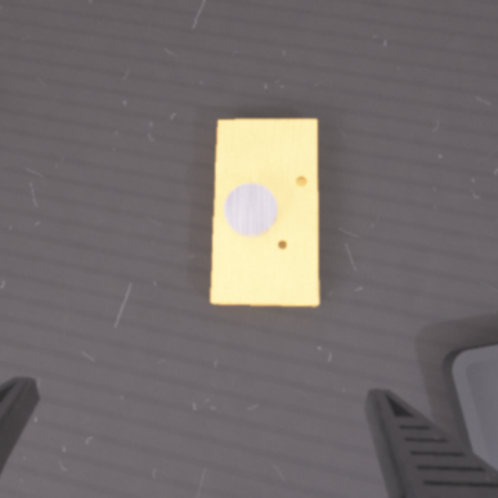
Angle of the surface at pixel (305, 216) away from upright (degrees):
90 degrees
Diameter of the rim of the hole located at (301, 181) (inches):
0.3 inches
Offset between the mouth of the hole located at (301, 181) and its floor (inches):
0.2 inches
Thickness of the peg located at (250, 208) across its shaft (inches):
1.2 inches
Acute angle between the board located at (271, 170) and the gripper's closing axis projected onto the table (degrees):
90 degrees
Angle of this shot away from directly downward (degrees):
11 degrees
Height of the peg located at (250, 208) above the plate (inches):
0.3 inches
